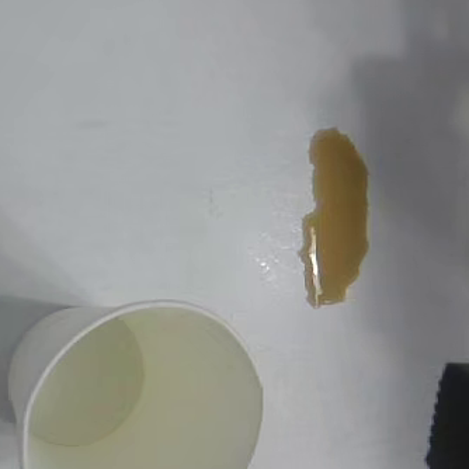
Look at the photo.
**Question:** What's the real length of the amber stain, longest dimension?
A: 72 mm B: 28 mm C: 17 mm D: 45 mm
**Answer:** A

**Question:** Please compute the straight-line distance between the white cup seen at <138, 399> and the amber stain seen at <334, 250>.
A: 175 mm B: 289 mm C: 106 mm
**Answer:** C

